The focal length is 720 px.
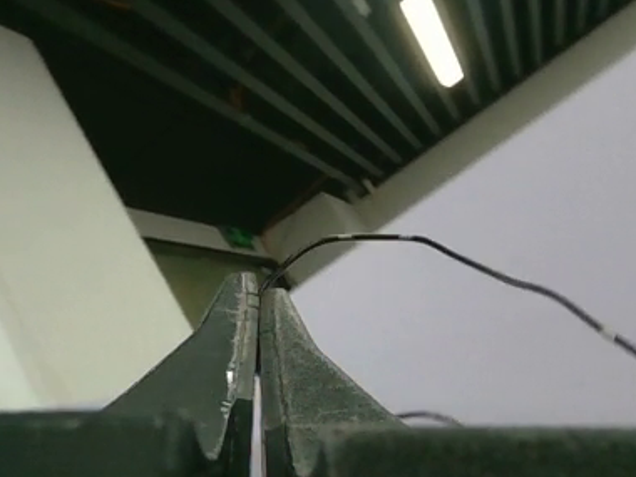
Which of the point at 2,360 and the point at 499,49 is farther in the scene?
the point at 499,49

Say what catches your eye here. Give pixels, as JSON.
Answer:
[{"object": "thin black cable", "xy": [546, 292]}]

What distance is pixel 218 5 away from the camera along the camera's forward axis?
2128 millimetres

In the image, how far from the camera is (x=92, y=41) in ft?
6.29

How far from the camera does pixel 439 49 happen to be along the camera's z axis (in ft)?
10.97

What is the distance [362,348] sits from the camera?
76.4cm

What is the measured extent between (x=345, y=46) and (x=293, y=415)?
2.90 meters

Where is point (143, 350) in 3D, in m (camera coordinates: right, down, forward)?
(-0.324, 0.206, 1.319)

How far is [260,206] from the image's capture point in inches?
150.71

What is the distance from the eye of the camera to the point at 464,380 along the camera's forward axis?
0.73 metres

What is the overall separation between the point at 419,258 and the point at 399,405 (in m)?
0.15

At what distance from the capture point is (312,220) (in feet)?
13.64

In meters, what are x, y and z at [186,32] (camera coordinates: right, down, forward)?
(-0.406, -0.632, 2.171)

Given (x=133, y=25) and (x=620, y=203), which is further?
(x=133, y=25)

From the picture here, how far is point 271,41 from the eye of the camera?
8.196ft

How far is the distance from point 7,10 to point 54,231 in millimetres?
707

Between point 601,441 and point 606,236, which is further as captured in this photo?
point 606,236

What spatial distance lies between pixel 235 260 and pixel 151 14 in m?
1.88
